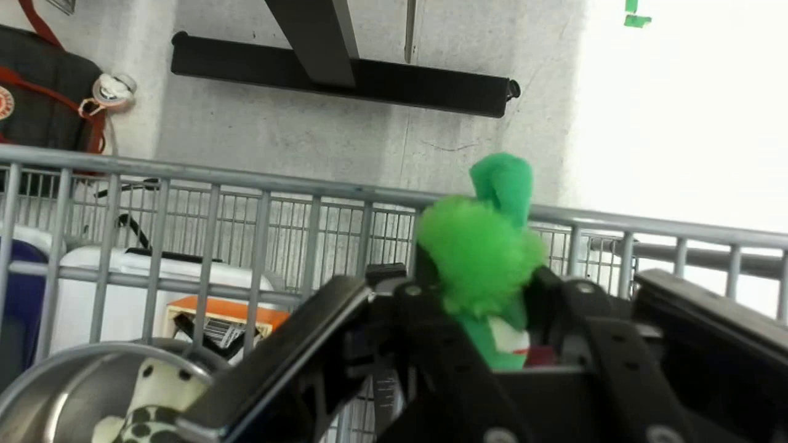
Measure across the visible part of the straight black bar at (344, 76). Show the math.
True size ≈ 61.4 cm
Edge pixels: (173, 52), (507, 100)
Size in the image = √((507 - 173)² + (100 - 52)²) = 337 px
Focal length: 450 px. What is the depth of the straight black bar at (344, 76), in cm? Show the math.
Distance = focal length · true size / size in the image = 450 · 61.4 / 337 = 82.0 cm
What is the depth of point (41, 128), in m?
0.823
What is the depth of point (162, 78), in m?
0.875
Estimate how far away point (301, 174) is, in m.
0.872
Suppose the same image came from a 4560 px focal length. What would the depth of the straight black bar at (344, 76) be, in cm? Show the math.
Distance = focal length · true size / size in the image = 4560 · 61.4 / 337 = 830.8 cm
